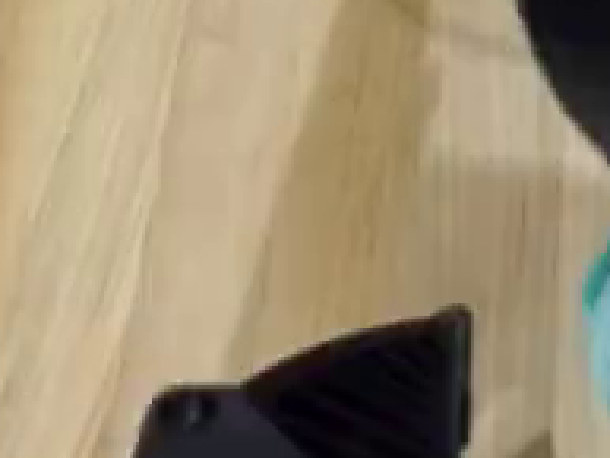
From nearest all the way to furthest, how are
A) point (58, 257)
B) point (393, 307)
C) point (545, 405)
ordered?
point (545, 405) → point (393, 307) → point (58, 257)

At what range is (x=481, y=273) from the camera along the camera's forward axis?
0.329 metres

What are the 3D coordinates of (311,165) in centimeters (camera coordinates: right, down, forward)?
(0.3, -2.0, 37.0)

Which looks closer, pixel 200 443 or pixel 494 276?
pixel 200 443

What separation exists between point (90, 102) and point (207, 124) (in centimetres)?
5.1

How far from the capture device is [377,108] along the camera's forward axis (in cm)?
36.8

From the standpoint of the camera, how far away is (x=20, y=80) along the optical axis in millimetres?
440

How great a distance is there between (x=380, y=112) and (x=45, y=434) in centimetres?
14.4

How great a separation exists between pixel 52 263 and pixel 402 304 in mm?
128

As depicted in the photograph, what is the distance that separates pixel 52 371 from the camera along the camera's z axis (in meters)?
0.379

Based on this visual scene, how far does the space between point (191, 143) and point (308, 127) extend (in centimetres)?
4.3

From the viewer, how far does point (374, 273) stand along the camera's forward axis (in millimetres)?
344

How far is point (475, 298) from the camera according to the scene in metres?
0.327

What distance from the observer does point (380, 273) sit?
1.127ft

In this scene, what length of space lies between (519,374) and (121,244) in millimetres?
145

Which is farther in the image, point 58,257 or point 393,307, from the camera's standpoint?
point 58,257

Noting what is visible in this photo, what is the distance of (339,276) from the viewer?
349 millimetres

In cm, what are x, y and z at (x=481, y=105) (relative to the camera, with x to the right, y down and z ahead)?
(5.5, -3.8, 35.2)

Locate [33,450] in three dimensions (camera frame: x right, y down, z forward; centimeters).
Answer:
(-8.2, 6.8, 37.0)

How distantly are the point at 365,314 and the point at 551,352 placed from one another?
5.8 cm

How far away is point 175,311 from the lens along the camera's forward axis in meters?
0.369

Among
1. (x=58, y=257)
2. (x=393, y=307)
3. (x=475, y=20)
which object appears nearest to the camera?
(x=393, y=307)

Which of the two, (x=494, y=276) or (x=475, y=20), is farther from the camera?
(x=475, y=20)
